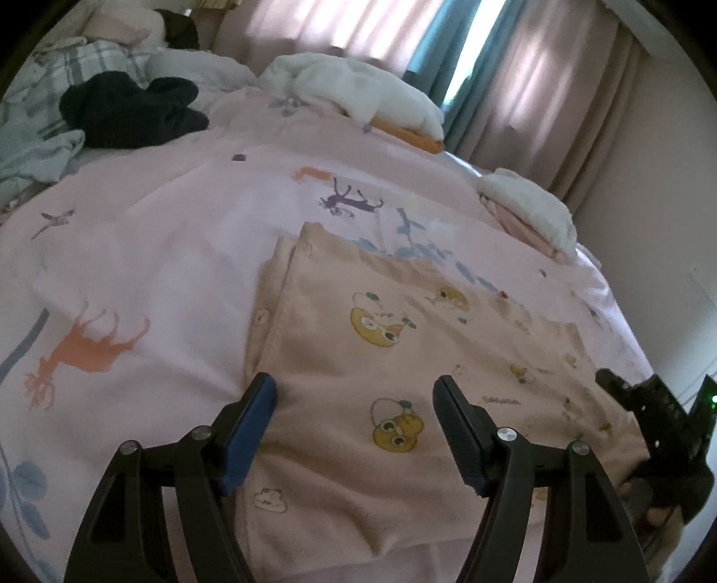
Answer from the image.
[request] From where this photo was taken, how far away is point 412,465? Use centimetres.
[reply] About 10.3 centimetres.
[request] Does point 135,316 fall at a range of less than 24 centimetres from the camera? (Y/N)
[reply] Y.
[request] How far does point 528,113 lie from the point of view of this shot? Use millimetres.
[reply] About 989 millimetres.
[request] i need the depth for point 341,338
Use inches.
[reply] About 5.6 inches.
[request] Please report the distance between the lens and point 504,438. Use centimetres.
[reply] About 6.9 centimetres.
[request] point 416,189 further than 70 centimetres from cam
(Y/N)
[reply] N.
